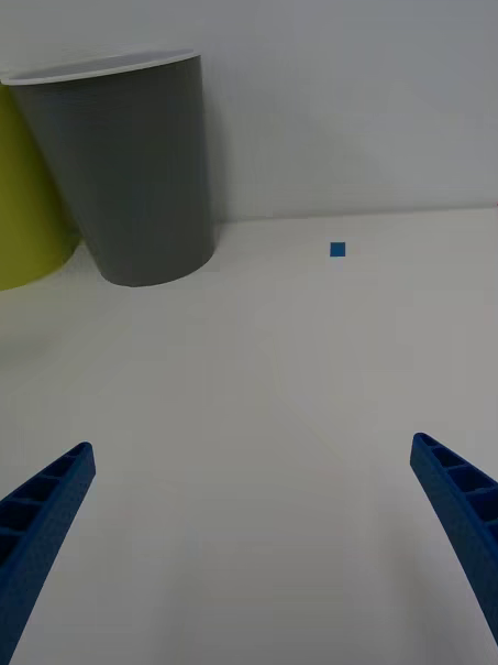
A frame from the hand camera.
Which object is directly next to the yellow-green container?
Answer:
A gray container with a pale rim is directly next to the yellow-green container.
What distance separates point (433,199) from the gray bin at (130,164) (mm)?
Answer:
roughly 405 mm
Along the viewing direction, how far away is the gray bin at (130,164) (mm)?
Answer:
roughly 447 mm
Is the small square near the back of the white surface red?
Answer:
No, the small square near the back of the white surface is blue.
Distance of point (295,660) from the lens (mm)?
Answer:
roughly 222 mm
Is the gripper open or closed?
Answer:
The gripper is open, as its two fingers are spread widely apart.
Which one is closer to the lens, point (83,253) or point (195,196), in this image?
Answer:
point (195,196)
